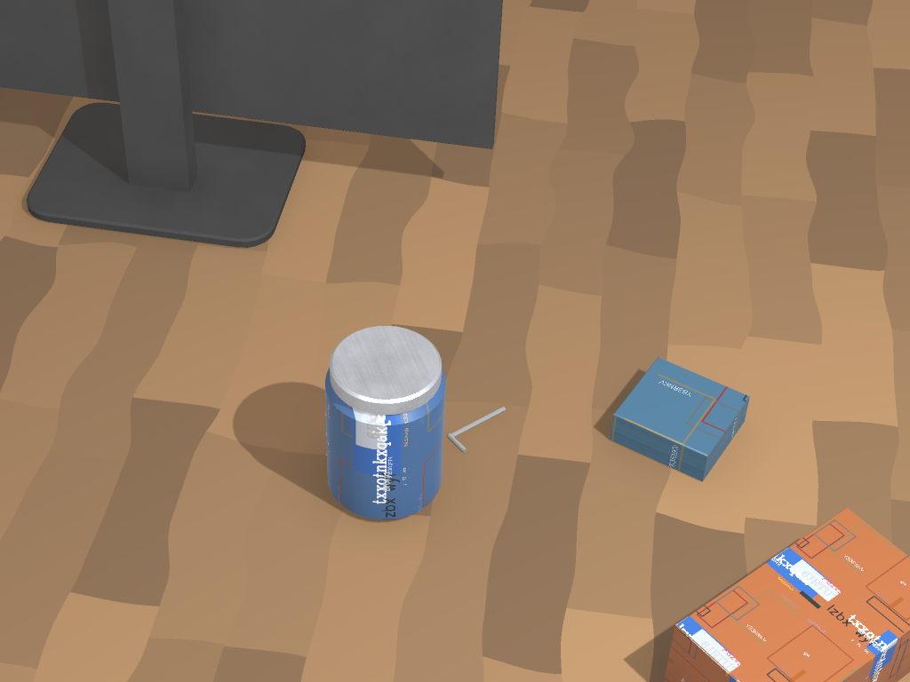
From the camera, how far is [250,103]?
4.845 ft

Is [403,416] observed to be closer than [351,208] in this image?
Yes

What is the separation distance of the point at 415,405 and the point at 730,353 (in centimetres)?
33.4

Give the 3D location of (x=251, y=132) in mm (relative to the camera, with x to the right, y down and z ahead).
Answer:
(-186, -191, 1586)

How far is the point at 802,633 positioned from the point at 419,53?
0.57 metres

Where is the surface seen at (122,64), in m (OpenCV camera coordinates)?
(-0.276, -0.230, 1.438)

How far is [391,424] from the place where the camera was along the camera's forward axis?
1191 millimetres

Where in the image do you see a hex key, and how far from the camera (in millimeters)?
[471,425], 1335 millimeters

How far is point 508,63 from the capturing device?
1700 millimetres

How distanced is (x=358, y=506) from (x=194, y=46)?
439 mm

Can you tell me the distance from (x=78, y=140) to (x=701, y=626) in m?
0.76

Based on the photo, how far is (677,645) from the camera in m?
1.13

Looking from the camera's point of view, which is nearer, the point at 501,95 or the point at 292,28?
the point at 292,28

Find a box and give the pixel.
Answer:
(679, 418)

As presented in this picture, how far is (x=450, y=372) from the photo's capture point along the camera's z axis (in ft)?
4.53

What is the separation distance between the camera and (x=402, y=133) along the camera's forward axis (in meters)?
1.47

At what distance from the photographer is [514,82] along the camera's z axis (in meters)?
1.68

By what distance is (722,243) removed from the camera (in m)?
1.51

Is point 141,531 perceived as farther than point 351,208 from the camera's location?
No
